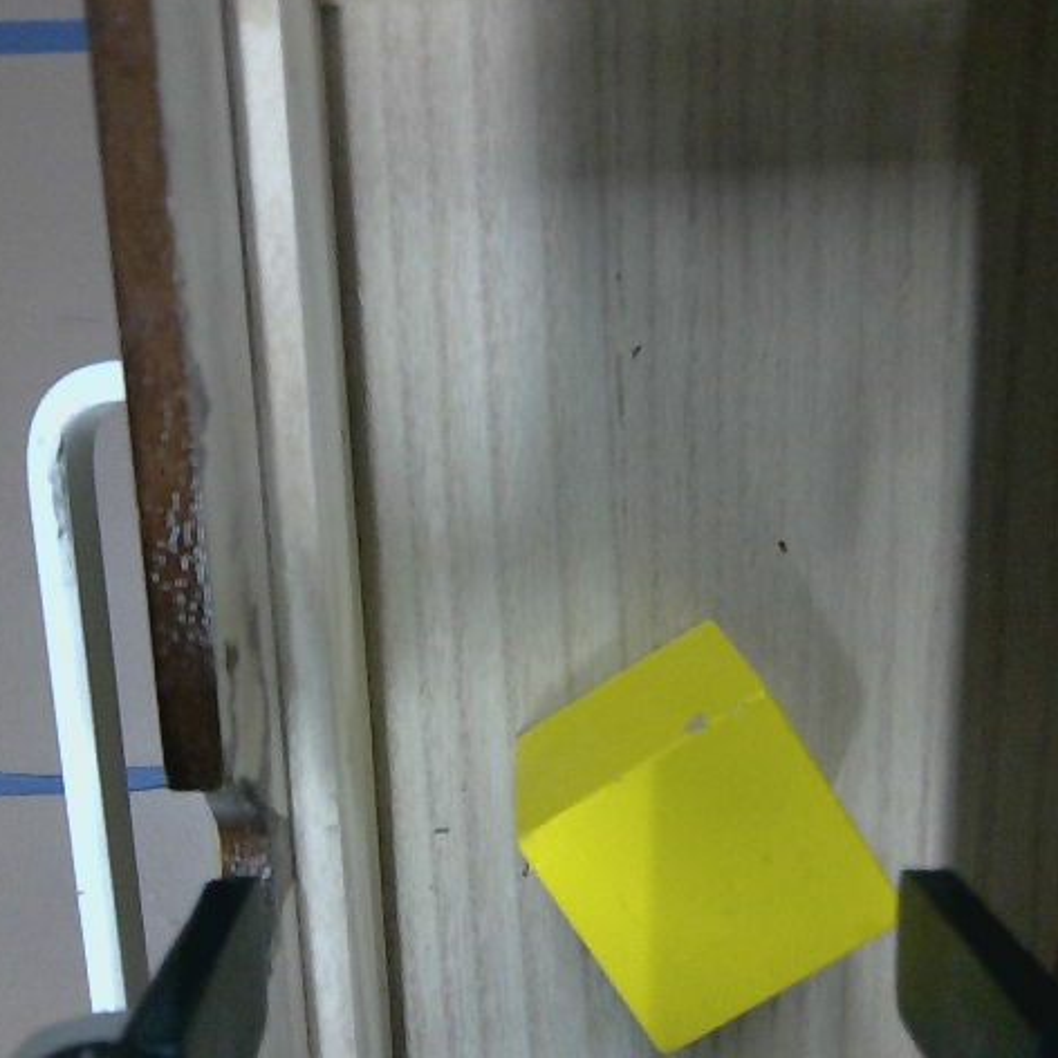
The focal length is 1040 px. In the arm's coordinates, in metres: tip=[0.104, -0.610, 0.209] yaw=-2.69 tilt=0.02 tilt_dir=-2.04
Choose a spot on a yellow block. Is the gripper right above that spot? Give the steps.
Yellow block: pixel (682, 828)
Spot straight below the gripper: (558, 815)
Error right in the picture ≈ 0.022 m
Error up in the picture ≈ -0.002 m
Picture right, in the arm's axes = (cos(yaw), sin(yaw)) = (cos(-2.69), sin(-2.69)) = (-0.900, -0.436)
Picture up, in the arm's axes = (-sin(yaw), cos(yaw)) = (0.436, -0.900)
Move = error right · picture right + error up · picture up = 0.022 · (-0.900, -0.436) + (-0.002) · (0.436, -0.900) = (-0.021, -0.008) m
Goal = tip + move = (0.104, -0.610) + (-0.021, -0.008) = (0.083, -0.618) m
Distance to move = √((-0.021)² + (-0.008)²) = 0.022 m
Lined up (within 0.02 m)? 0.022 ≥ 0.02, so no
